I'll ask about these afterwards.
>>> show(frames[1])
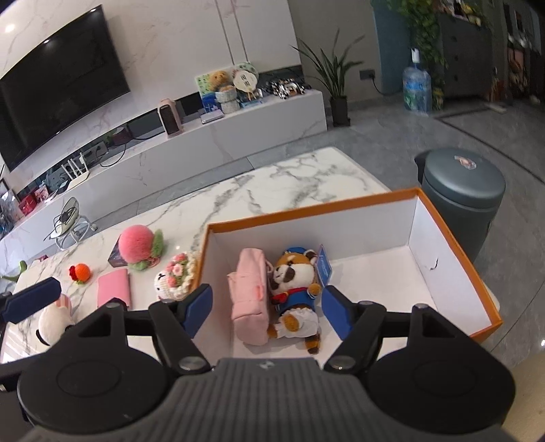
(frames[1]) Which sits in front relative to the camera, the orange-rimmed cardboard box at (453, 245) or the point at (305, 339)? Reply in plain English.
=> I'd say the orange-rimmed cardboard box at (453, 245).
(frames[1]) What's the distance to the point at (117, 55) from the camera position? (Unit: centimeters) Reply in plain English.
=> The point at (117, 55) sits about 104.4cm away.
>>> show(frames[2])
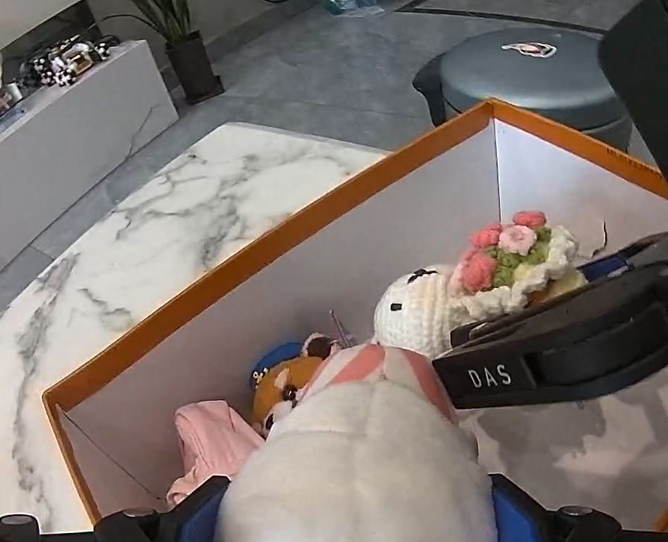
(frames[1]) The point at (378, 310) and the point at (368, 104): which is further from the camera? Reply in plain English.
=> I think the point at (368, 104).
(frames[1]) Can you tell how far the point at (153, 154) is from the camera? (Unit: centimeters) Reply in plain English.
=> Approximately 137.3cm.
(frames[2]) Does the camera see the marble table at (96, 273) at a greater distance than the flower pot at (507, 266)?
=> Yep
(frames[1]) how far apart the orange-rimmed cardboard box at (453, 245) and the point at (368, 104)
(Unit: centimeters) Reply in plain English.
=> About 205.9cm apart.
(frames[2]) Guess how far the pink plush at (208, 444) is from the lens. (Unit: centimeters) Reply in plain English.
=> Its depth is about 21.2cm.
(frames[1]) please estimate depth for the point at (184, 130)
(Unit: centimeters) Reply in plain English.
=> The depth is 141.4cm.
